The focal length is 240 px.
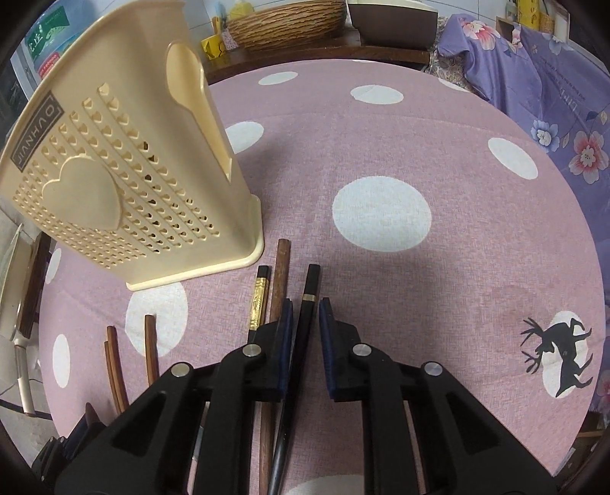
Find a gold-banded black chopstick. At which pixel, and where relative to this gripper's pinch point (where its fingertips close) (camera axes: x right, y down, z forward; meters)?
[258,301], offset (-0.028, -0.004, 0.003)

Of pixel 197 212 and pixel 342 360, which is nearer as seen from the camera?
pixel 342 360

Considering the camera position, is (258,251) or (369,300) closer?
(369,300)

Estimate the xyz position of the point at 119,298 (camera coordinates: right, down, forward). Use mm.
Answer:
(-167, 47, 158)

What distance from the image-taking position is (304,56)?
45.5 cm

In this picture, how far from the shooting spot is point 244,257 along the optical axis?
0.15 m

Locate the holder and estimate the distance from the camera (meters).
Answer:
(114, 179), 0.071 meters

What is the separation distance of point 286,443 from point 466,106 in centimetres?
39.6

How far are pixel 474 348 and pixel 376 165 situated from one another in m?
0.15

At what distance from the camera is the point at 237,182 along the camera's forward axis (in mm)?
133

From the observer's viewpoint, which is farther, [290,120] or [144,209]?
[290,120]

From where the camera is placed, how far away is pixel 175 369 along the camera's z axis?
0.208 feet

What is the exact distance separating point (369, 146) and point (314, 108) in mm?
102

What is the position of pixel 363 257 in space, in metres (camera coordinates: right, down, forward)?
(0.035, 0.007, 0.141)

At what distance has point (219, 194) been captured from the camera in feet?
0.34

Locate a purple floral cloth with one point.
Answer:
[553,76]

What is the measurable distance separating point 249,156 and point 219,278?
127 millimetres

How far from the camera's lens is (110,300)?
0.519 feet

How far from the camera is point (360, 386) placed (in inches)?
2.55

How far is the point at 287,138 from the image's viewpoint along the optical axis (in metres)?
0.22
